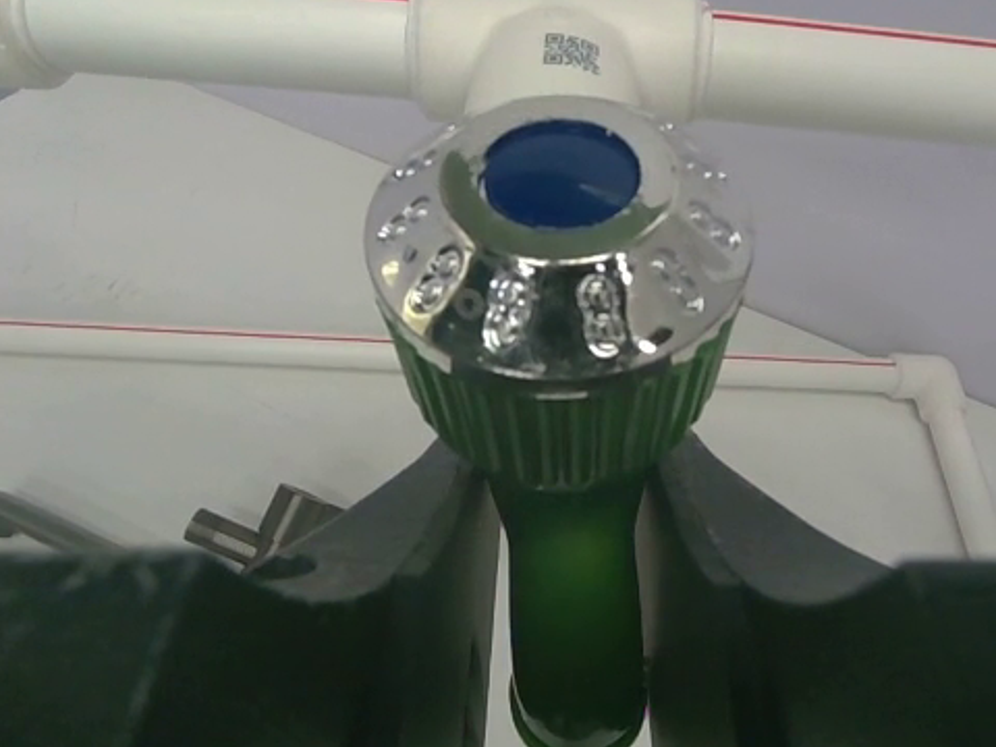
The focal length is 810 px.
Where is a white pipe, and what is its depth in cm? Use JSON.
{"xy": [96, 15], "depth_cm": 17.6}
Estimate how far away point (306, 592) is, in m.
0.07
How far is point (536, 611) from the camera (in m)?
0.11
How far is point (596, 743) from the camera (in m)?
0.11
